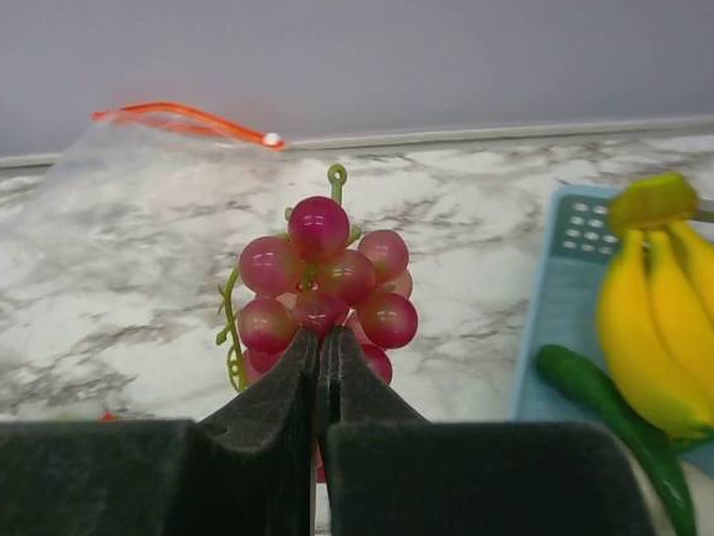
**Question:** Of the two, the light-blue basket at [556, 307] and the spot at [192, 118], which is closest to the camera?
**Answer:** light-blue basket at [556, 307]

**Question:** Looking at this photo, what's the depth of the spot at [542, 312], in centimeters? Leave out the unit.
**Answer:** 42.3

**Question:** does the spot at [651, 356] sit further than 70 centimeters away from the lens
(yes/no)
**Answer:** no

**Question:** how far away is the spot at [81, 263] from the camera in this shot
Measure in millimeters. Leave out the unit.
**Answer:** 554

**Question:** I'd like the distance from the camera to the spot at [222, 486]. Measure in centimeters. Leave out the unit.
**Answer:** 4.0

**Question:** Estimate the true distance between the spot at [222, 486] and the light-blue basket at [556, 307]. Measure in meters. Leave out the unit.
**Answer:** 0.426

